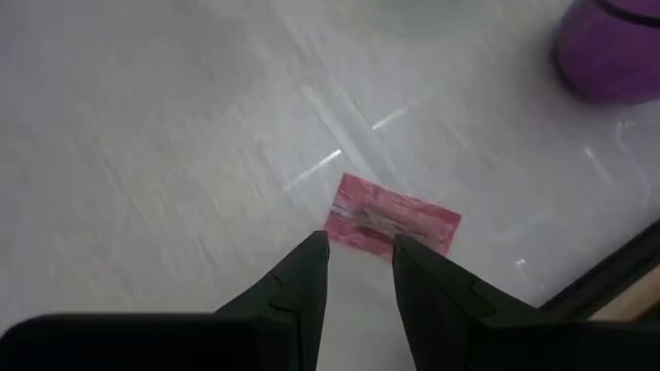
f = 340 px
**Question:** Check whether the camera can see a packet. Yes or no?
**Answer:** Yes.

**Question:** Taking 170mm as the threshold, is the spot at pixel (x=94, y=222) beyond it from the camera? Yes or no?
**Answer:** Yes.

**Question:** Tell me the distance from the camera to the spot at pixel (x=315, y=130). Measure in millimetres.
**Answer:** 312

